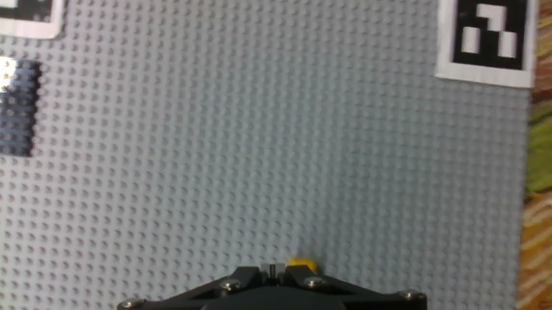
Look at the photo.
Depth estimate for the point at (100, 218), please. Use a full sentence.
The distance from the camera to the point at (100, 218) is 0.290 m.
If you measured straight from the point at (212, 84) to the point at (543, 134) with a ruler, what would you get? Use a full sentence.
The estimated distance from the point at (543, 134) to the point at (212, 84) is 0.225 m.
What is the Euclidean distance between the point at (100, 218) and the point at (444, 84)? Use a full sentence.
Measured in 3D, the distance from the point at (100, 218) to the point at (444, 84) is 0.245 m.
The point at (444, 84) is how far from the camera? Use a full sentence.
The z-distance from the camera to the point at (444, 84) is 0.291 m.
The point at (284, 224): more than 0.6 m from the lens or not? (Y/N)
N
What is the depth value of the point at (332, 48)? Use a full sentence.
The point at (332, 48) is at a depth of 0.293 m.
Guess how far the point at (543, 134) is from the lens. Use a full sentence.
From where the picture was taken, the point at (543, 134) is about 0.292 m away.
